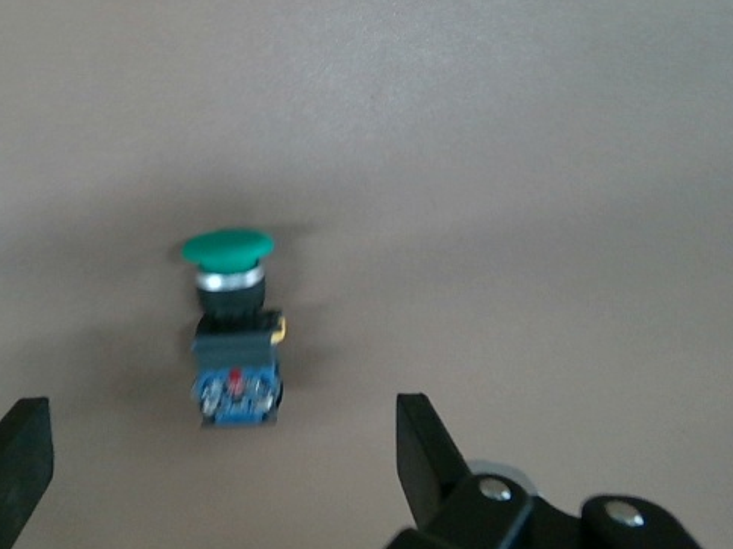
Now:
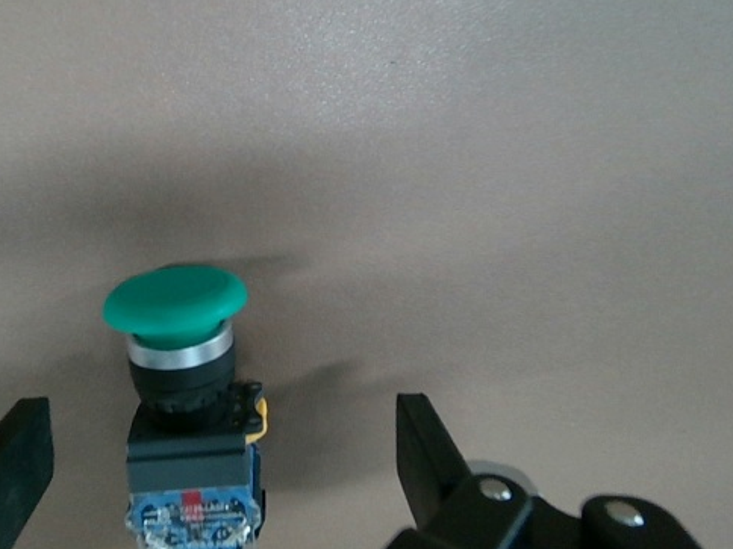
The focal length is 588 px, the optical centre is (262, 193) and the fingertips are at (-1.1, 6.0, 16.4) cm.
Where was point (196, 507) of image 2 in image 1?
[238, 380]
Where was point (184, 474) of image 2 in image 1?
[231, 358]
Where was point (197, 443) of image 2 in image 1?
[239, 338]
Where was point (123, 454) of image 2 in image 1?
[191, 347]
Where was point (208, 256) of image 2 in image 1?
[246, 223]
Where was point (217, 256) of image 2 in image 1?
[253, 223]
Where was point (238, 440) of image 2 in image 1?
[266, 338]
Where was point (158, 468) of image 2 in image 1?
[214, 353]
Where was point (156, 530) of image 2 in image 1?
[212, 396]
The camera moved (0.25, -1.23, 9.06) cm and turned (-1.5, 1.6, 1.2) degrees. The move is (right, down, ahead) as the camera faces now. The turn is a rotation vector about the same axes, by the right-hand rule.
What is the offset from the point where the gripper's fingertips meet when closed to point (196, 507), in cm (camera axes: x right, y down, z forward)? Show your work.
Same point in image 1: (238, 380)
Lens distortion: small
With the camera's turn undone = (238, 380) rotated by (1.5, -1.6, -1.2) degrees = (226, 364)
Disparity in y = 364 - 507 = -143 px
Pixels from centre = 364 - 193 = 171 px
Depth = (focal length * move down - pixels from centre * move ahead) / disparity = (588 * (-1.23) - 171 * 9.06) / (-143) = (-723.24 - 1549.26) / (-143) = -2272.5 / (-143) = 15.9 cm
Right of the camera = (x - centre x) * depth / focal length = (196 - 262) * 15.9 / 588 = -1.8 cm
Down from the camera = (y - centre y) * depth / focal length = (507 - 193) * 15.9 / 588 = 8.5 cm
Offset = (right, down, depth) - fingertips = (-1.8, 8.5, 15.9) - (-1.1, 6.0, 16.4) = (-0.7, 2.5, -0.5) cm
If I closed now, would that point be between the fingertips? no
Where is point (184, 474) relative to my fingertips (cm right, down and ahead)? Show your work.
Same point in image 1: (231, 358)
Lens distortion: small
With the camera's turn undone = (231, 358) rotated by (1.5, -1.6, -1.2) degrees = (218, 343)
Disparity in y = 343 - 474 = -131 px
Pixels from centre = 343 - 193 = 150 px
Depth = (focal length * move down - pixels from centre * move ahead) / disparity = (588 * (-1.23) - 150 * 9.06) / (-131) = (-723.24 - 1359) / (-131) = -2082.24 / (-131) = 15.9 cm
Right of the camera = (x - centre x) * depth / focal length = (184 - 262) * 15.9 / 588 = -2.1 cm
Down from the camera = (y - centre y) * depth / focal length = (474 - 193) * 15.9 / 588 = 7.6 cm
Offset = (right, down, depth) - fingertips = (-2.1, 7.6, 15.9) - (-1.1, 6.0, 16.4) = (-1.0, 1.6, -0.5) cm
If I closed now, would that point be between the fingertips? maybe
